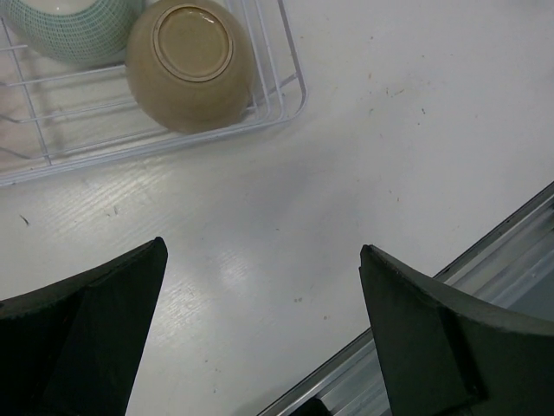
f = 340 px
> Can you tell how far the point at column 298, row 129 is from the camera?
0.366 m
> Given the point at column 66, row 115 and the teal bowl, return the one closer to the camera.
The teal bowl
